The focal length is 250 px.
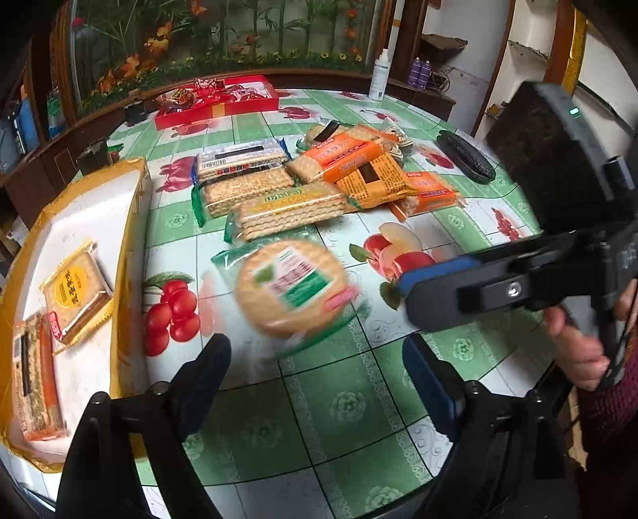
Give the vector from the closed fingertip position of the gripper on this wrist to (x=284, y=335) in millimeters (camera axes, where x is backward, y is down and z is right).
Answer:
(-16, 7, -20)

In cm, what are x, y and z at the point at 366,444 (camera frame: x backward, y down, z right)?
(-11.5, 10.3, 2.9)

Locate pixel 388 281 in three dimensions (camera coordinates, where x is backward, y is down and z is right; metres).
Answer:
(-0.191, 0.011, 0.058)

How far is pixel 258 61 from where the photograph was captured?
0.920 metres

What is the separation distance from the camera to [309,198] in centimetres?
18.5

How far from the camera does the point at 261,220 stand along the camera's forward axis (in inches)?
6.87

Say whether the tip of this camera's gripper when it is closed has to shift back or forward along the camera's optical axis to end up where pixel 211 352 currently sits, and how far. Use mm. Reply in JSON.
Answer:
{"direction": "back", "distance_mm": 39}

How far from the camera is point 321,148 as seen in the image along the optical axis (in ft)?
0.822

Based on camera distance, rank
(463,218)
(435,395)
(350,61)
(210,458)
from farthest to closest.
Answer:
(350,61) → (463,218) → (210,458) → (435,395)

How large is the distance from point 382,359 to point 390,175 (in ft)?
0.559

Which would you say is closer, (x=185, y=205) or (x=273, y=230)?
(x=273, y=230)

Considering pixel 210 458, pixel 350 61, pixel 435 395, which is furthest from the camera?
pixel 350 61

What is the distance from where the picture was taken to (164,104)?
37.1 cm

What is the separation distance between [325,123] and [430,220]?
205 mm

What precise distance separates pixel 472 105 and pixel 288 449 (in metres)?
1.920

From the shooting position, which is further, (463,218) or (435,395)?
(463,218)

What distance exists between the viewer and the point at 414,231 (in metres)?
0.233

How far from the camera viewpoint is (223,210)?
8.39 inches

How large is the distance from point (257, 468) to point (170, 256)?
17.5 centimetres

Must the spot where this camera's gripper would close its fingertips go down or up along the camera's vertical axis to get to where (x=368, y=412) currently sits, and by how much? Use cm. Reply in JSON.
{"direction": "down", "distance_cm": 5.2}

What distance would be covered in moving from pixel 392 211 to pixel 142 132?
0.520 metres

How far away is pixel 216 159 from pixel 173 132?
226mm

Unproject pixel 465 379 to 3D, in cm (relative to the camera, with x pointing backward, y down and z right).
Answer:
(-14.3, 8.1, 11.0)

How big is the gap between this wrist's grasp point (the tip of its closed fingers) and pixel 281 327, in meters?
0.023

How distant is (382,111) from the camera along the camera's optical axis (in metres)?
0.518

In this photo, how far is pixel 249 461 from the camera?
102 mm
